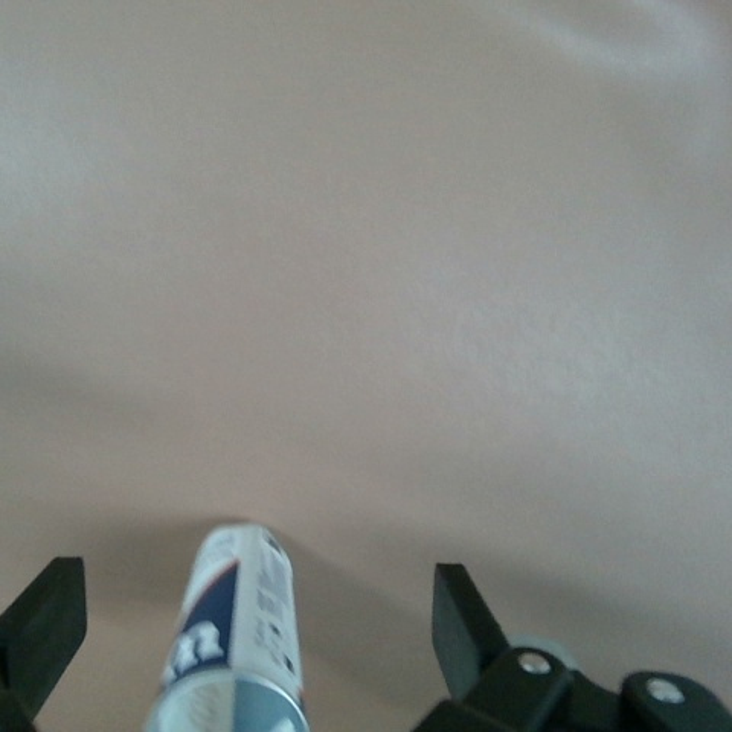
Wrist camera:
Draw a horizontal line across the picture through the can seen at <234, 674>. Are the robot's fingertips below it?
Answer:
No.
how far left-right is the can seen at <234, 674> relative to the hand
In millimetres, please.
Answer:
Should be 20 millimetres left.
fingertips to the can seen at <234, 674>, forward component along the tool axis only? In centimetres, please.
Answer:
10.8 centimetres or so.
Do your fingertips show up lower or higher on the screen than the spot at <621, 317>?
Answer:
The fingertips are lower in the 2D image.
